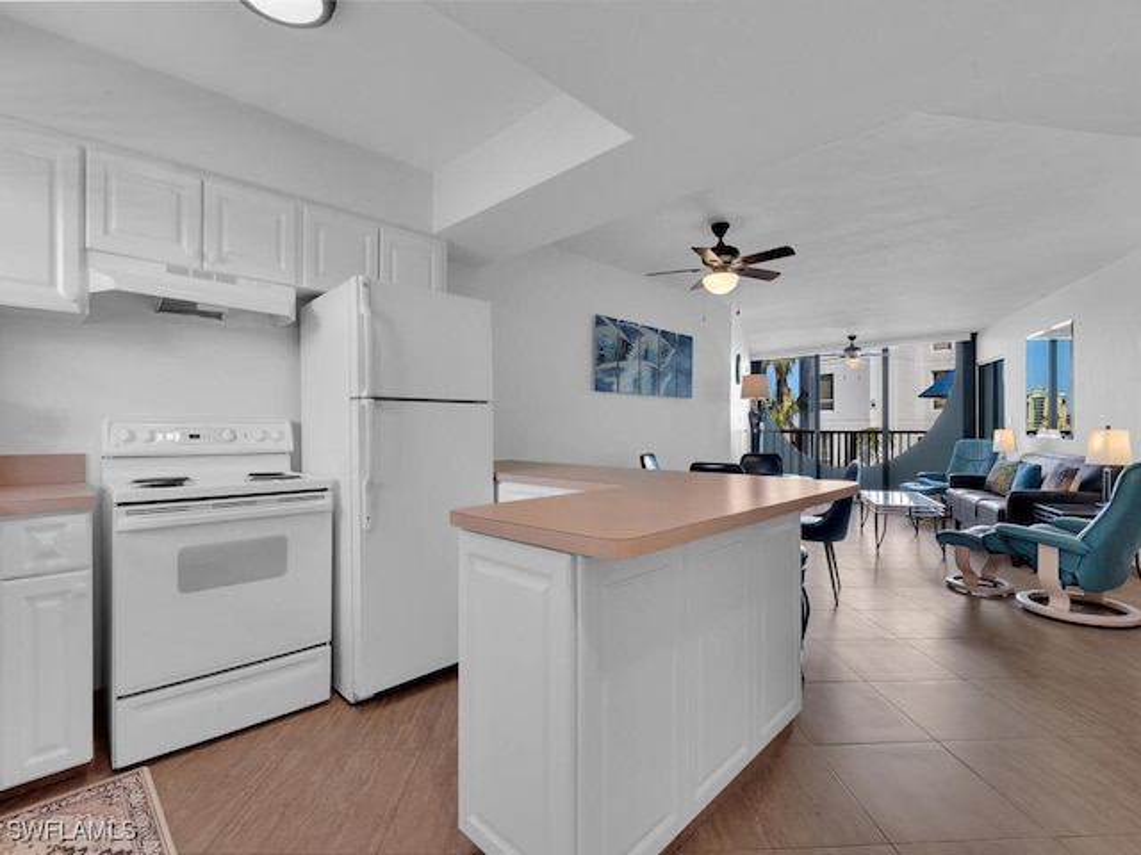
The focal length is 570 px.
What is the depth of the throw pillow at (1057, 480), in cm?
494.9
